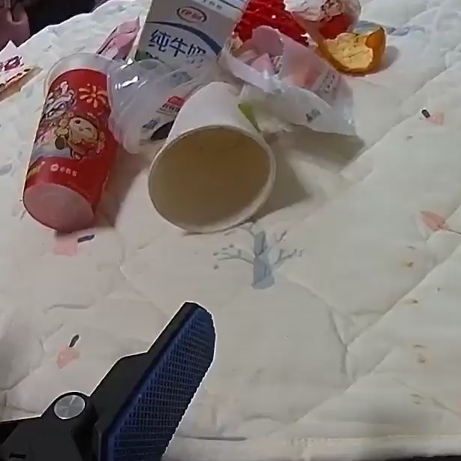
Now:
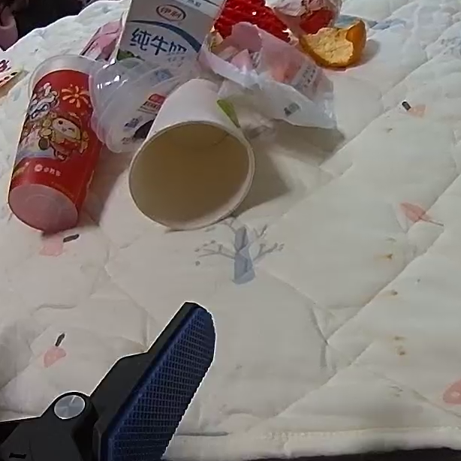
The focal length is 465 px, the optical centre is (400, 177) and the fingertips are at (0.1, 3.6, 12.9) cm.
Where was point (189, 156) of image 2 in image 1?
[209, 159]
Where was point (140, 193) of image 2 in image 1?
[158, 195]
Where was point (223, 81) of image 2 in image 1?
[243, 85]
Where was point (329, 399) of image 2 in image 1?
[350, 405]
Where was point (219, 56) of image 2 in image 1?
[239, 60]
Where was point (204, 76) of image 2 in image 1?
[224, 79]
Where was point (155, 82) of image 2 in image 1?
[175, 85]
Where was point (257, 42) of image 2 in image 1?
[278, 46]
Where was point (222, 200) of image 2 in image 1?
[242, 204]
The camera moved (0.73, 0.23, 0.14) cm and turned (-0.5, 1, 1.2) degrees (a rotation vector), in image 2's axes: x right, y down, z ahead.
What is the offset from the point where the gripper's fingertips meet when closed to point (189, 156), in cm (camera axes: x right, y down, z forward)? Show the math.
In image 1: (209, 159)
Lens distortion: too large to triangulate
Depth ≈ 25.0 cm
Right of the camera ≈ -12.2 cm
Down from the camera ≈ -1.2 cm
Offset = (right, down, depth) - fingertips = (-12.2, -1.2, 25.0) - (0.1, 3.6, 12.9) = (-12.3, -4.8, 12.1) cm
Between the fingers? no
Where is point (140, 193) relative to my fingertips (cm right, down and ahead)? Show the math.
In image 1: (158, 195)
Lens distortion: too large to triangulate
Depth ≈ 23.2 cm
Right of the camera ≈ -14.7 cm
Down from the camera ≈ 0.9 cm
Offset = (right, down, depth) - fingertips = (-14.7, 0.9, 23.2) - (0.1, 3.6, 12.9) = (-14.8, -2.7, 10.3) cm
Between the fingers? no
